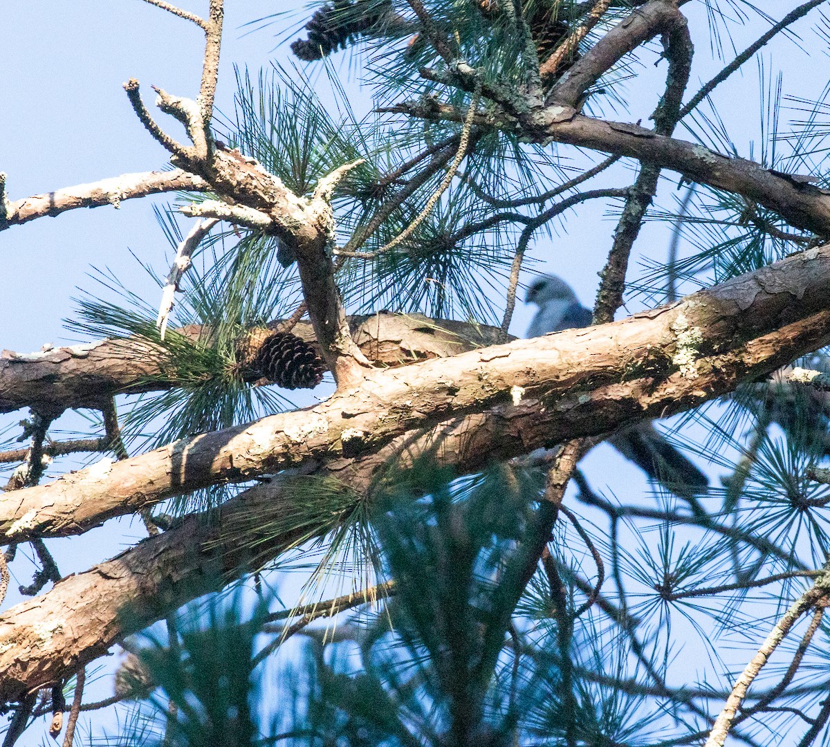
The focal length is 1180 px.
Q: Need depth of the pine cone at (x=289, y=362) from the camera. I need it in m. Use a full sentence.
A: The range from the camera to the pine cone at (x=289, y=362) is 1.35 metres.
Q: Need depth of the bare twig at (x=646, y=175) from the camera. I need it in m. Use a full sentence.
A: The range from the camera to the bare twig at (x=646, y=175) is 1.35 metres.
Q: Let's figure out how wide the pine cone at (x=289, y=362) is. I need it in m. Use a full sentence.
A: The real-world width of the pine cone at (x=289, y=362) is close to 0.06 metres.
